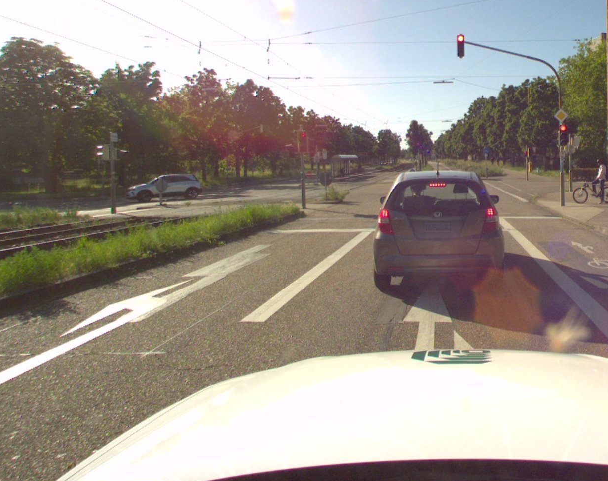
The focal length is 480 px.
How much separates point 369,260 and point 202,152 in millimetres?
55821

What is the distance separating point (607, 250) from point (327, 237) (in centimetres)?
612

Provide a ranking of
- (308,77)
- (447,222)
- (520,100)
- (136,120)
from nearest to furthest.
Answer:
(447,222) < (308,77) < (136,120) < (520,100)

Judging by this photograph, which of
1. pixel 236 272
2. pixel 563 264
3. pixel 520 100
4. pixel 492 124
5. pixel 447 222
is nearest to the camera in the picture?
pixel 447 222

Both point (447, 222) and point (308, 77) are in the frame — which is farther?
point (308, 77)

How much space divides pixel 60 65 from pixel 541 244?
46555mm

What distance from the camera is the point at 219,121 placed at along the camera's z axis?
58.9 meters

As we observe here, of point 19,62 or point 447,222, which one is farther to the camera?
point 19,62

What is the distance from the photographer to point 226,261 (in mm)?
9089

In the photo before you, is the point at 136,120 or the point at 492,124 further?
the point at 492,124

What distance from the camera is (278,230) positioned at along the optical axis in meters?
13.4

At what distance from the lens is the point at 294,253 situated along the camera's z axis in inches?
365

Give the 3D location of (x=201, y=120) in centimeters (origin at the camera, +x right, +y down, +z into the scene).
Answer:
(-1105, -1367, 5928)

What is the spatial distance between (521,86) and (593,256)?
61.4 meters

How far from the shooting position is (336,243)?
10246 millimetres

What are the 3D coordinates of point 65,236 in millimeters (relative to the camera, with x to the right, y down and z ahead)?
(-5910, -256, 15087)

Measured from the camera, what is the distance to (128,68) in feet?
155

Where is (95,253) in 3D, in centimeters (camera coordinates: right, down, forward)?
(-289, 11, 839)

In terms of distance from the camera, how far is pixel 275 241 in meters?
11.1

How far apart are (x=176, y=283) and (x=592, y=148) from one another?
164 ft

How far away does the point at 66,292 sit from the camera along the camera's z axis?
24.5ft

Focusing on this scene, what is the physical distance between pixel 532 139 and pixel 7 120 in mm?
46565

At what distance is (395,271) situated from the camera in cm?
586
